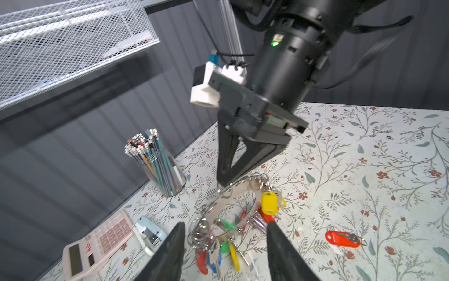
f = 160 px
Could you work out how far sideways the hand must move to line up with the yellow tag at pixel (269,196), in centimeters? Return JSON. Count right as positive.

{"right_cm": 6.6}

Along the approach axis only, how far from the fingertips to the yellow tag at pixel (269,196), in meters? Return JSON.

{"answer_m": 0.107}

